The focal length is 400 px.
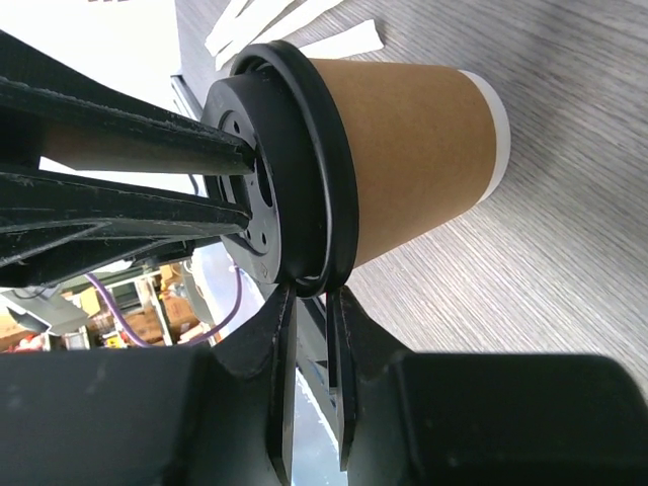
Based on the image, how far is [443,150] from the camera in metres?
0.13

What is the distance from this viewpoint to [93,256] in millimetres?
127

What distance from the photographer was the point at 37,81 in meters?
0.09

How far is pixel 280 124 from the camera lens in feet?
0.36

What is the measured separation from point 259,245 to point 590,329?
0.13 meters

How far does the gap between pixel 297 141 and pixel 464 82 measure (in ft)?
0.26

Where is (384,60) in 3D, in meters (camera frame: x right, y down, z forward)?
(0.031, -0.095, 0.207)

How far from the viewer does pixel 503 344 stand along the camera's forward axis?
0.19 meters

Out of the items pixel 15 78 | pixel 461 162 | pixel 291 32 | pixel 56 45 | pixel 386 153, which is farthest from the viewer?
pixel 56 45

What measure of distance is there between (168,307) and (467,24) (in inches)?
160.93

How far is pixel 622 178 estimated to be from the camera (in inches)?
4.94

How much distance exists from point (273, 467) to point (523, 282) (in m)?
0.13

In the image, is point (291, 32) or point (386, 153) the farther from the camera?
point (291, 32)

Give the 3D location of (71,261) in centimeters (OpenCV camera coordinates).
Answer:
(-8.3, 0.6, 12.8)

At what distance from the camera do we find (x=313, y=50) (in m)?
0.26

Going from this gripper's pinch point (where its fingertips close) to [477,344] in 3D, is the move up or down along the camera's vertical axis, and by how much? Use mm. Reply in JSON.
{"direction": "down", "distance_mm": 35}

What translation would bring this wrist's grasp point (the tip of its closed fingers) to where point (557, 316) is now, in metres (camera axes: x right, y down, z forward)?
(0.097, 0.012, 0.010)

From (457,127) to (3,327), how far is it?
4156 millimetres

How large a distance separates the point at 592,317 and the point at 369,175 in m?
0.10

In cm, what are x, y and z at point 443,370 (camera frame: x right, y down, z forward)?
(1.0, 1.1, 3.4)

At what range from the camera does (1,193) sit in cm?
8.3

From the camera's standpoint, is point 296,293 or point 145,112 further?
point 296,293

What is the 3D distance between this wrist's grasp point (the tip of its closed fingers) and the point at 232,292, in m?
0.60

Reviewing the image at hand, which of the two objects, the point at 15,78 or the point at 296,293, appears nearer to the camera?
the point at 15,78

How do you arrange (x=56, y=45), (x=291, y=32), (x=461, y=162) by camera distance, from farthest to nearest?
(x=56, y=45) → (x=291, y=32) → (x=461, y=162)

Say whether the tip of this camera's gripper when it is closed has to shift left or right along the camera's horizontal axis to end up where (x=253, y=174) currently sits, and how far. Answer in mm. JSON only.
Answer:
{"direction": "left", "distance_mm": 20}

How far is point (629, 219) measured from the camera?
0.13m
